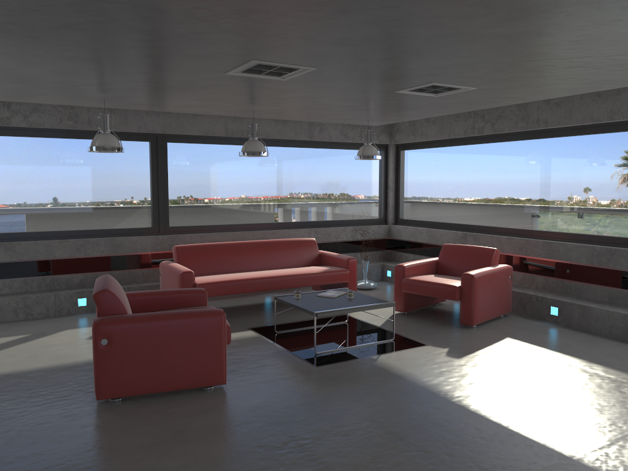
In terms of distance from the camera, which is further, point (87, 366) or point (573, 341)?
point (573, 341)

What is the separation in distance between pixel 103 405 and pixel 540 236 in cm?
591

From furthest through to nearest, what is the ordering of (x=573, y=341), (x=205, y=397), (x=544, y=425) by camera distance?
(x=573, y=341)
(x=205, y=397)
(x=544, y=425)

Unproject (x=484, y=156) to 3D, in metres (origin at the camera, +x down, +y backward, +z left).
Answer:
(-1.21, -8.36, -2.62)

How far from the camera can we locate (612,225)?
21.8 feet

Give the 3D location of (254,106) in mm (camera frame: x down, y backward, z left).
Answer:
(-1535, -6467, 704)

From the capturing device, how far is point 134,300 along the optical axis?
5.20 metres

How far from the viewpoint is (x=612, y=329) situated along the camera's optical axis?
6.12 meters

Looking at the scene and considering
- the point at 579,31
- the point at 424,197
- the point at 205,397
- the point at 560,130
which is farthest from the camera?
the point at 424,197

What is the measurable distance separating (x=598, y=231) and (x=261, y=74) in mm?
4765

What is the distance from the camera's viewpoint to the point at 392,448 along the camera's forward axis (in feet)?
11.6

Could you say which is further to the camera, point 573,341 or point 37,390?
point 573,341

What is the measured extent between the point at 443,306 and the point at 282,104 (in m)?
3.60

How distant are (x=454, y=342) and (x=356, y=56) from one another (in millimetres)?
3391

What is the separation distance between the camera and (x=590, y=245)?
6.72 meters

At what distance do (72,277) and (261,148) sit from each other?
3.20 meters

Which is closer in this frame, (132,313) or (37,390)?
(37,390)

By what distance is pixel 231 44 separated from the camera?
3617mm

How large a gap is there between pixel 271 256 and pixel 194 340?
3.64 m

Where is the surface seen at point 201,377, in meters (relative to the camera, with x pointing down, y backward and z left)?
(1.17, -4.47, 0.93)

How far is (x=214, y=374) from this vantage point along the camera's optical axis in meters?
4.51

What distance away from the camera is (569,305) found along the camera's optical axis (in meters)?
6.57

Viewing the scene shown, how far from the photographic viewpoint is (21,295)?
694cm
